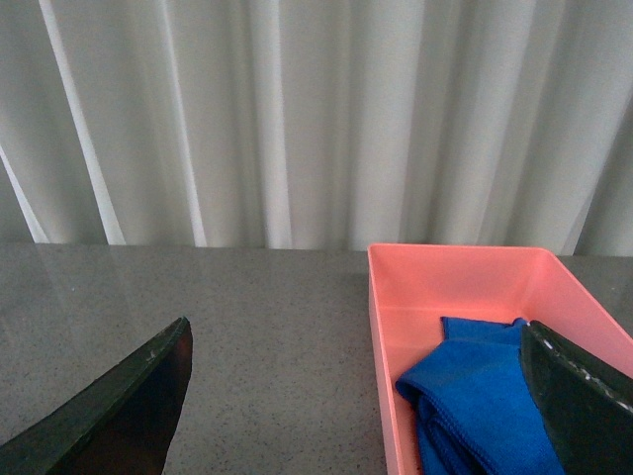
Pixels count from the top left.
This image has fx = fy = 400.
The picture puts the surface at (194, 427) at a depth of 0.404 metres.
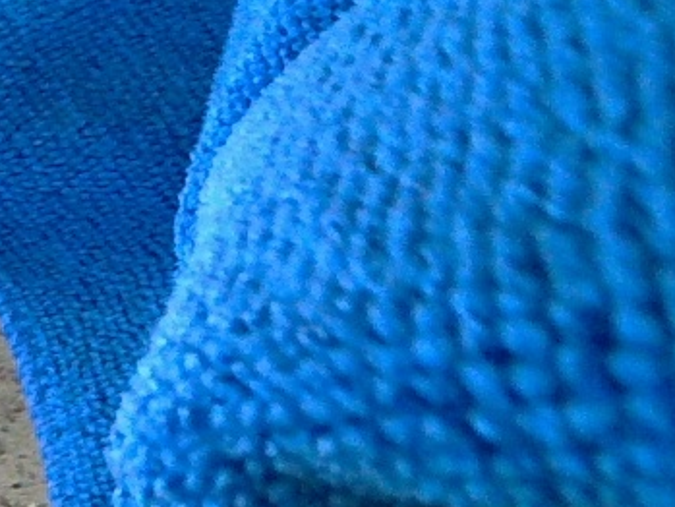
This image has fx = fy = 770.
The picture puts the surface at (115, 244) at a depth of 0.122 metres.
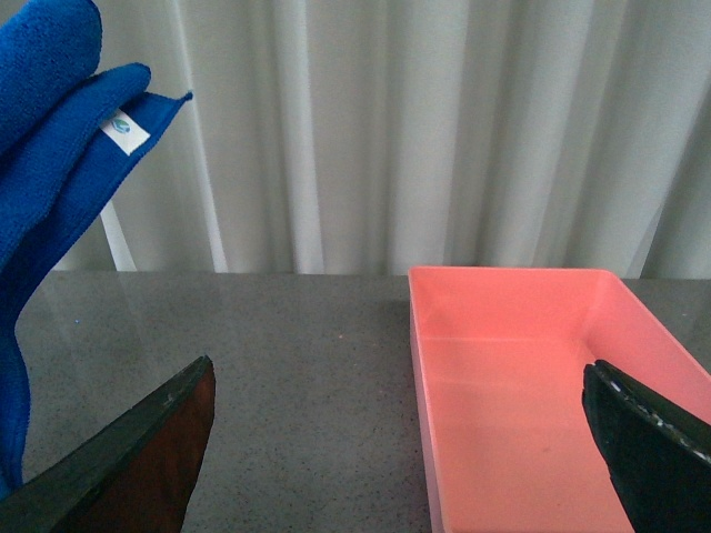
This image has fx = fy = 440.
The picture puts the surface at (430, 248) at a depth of 0.696 metres.
